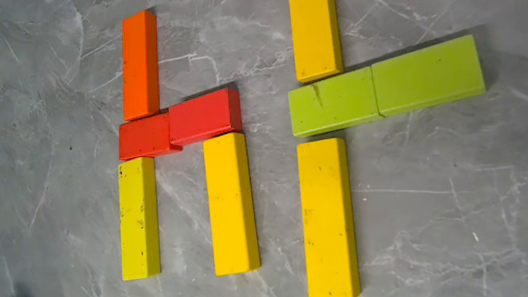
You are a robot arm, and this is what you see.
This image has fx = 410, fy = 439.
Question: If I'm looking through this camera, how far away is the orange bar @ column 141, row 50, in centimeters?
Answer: ~35.5 centimeters.

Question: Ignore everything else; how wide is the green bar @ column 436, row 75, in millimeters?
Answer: ~31 millimeters.

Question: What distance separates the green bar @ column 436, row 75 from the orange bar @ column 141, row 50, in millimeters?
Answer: ~246 millimeters.

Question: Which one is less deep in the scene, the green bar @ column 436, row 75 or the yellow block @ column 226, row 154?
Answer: The green bar.

